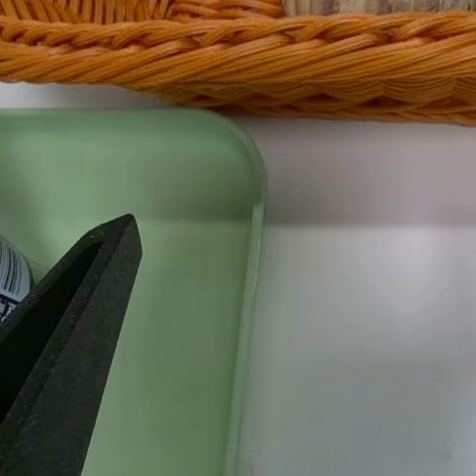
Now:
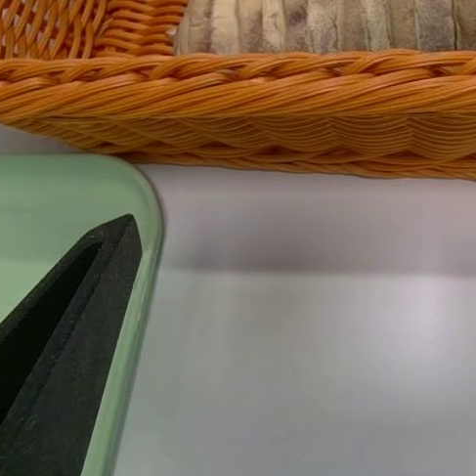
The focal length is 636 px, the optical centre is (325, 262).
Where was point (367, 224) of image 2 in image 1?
[470, 174]
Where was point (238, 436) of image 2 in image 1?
[359, 390]
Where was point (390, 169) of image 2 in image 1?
out of view
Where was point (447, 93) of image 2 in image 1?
out of view
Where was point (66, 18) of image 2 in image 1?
out of view
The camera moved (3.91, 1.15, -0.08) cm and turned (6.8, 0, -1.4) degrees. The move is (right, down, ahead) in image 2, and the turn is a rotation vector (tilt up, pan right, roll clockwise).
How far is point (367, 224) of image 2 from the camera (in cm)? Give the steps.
In image 1: (470, 174)
Lens distortion: small
Corrected for the turn = (470, 174) rotated by (-6.8, 0, 1.4) degrees = (470, 254)
Parallax in x = 470 − 367 = 103 px
Pixels from centre = 470 − 325 = 145 px
Depth = (focal length × move right − pixels from centre × move ahead) ÷ parallax = (636 × 3.91 − 145 × (-0.08)) ÷ 103 = (2486.76 − (-11.6)) ÷ 103 = 2498.36 ÷ 103 = 24.3 cm
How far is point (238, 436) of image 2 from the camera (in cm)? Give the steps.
In image 1: (359, 390)
Lens distortion: small
Corrected for the turn = (359, 390) rotated by (-6.8, 0, 1.4) degrees = (356, 472)
Parallax in x = 356 − 238 = 118 px
Pixels from centre = 356 − 325 = 31 px
Depth = (focal length × move right − pixels from centre × move ahead) ÷ parallax = (636 × 3.91 − 31 × (-0.08)) ÷ 118 = (2486.76 − (-2.48)) ÷ 118 = 2489.24 ÷ 118 = 21.1 cm
